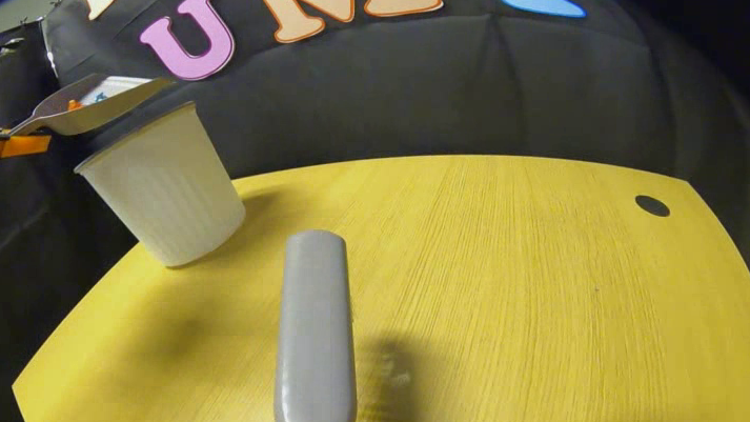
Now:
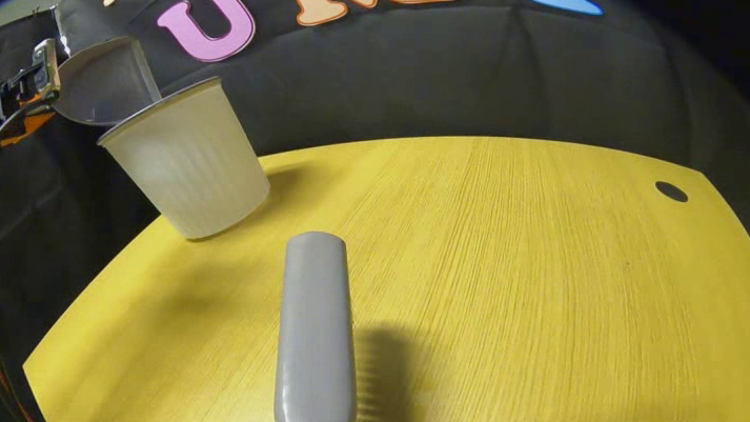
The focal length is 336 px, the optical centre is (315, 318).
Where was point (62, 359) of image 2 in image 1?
[49, 381]
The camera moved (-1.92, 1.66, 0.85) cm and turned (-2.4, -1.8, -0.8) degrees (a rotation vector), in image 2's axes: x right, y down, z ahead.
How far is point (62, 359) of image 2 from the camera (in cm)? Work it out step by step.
In image 1: (49, 381)
Lens distortion: too large to triangulate
Estimated depth ≈ 36.2 cm
